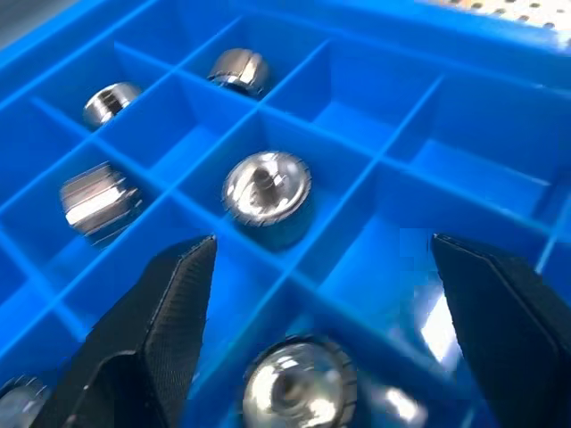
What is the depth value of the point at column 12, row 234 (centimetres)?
About 14.3 cm.

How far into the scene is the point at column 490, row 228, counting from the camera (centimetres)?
About 11.2 cm.

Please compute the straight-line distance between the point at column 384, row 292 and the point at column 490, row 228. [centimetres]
About 4.2 cm.

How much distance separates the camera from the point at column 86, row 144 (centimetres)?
About 15.3 cm.

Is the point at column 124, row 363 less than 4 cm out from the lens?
No.

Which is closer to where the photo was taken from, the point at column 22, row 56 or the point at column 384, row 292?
The point at column 384, row 292.

